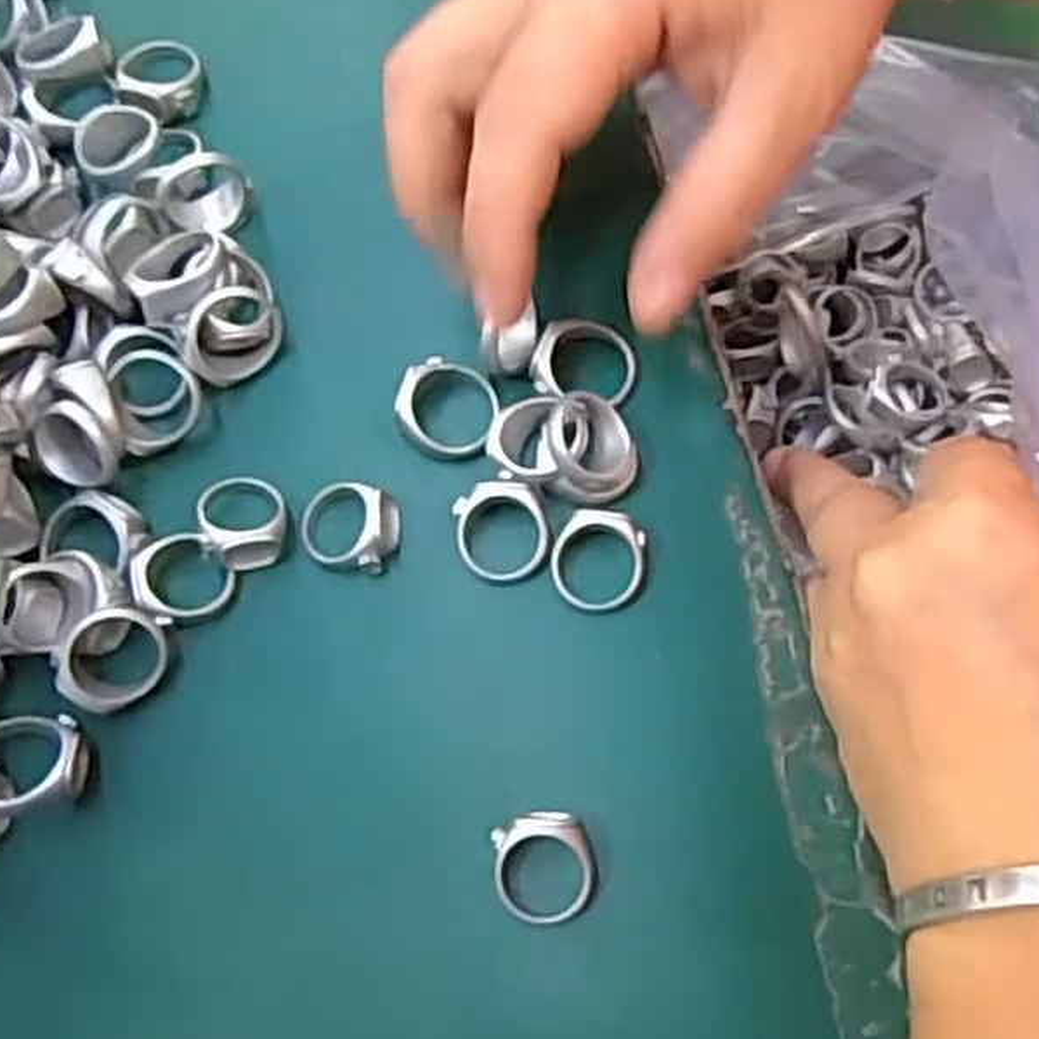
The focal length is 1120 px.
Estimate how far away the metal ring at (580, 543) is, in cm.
26.6
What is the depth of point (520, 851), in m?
0.24
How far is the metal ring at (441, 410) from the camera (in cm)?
27.8
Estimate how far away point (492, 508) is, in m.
0.27
